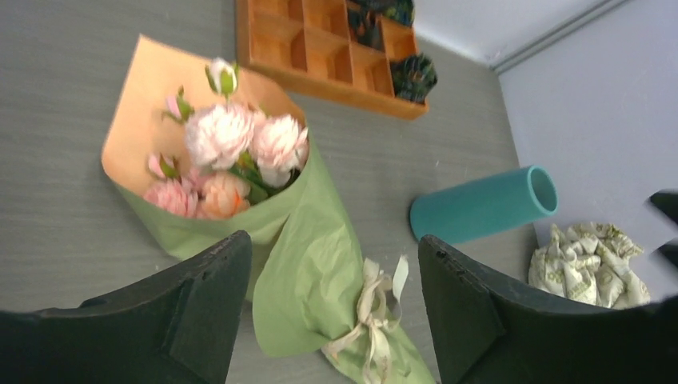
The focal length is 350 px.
(1) How far from the camera would you say the spot at [641, 174] is?
Solution: 70.7cm
(2) How far from the camera would you say the spot at [407, 368] is?
Solution: 45.9cm
(3) How far from the camera would you say the spot at [480, 86] is?
Solution: 87.8cm
